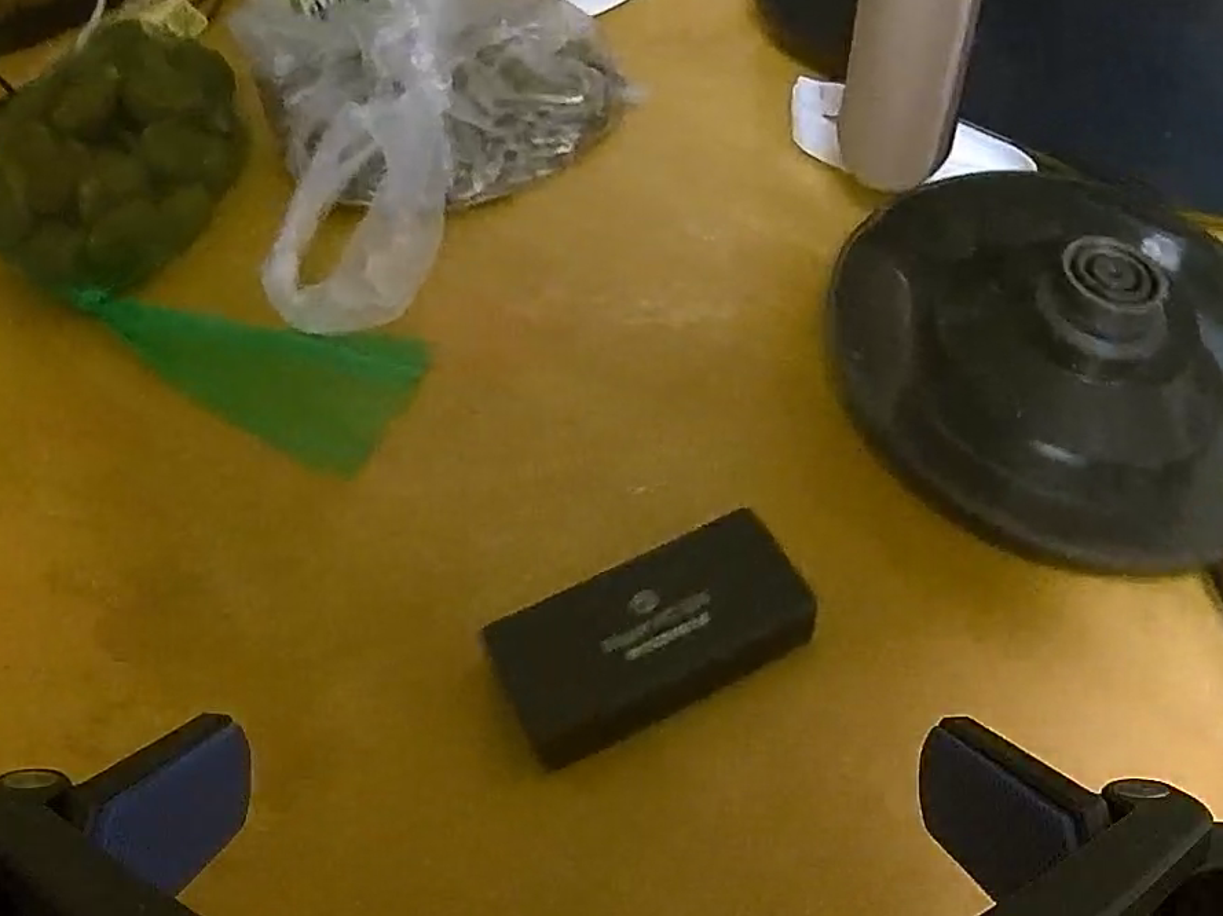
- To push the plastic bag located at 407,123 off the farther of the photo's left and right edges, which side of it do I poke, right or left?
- left
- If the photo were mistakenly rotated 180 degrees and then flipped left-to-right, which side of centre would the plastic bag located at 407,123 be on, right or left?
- left
